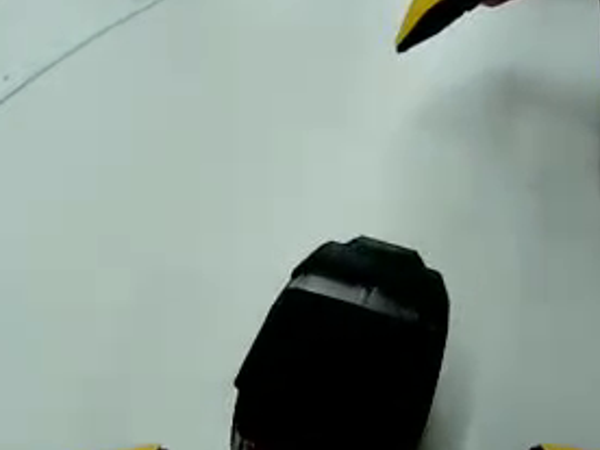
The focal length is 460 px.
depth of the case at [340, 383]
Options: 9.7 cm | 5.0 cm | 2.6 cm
9.7 cm
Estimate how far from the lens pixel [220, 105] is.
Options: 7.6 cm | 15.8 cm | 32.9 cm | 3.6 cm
32.9 cm
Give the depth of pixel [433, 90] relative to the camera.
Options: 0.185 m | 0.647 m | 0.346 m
0.346 m
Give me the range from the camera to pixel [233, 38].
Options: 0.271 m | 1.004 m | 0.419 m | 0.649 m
0.419 m
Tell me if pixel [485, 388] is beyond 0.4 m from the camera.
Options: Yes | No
No
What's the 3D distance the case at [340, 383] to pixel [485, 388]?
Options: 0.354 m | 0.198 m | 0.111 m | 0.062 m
0.111 m
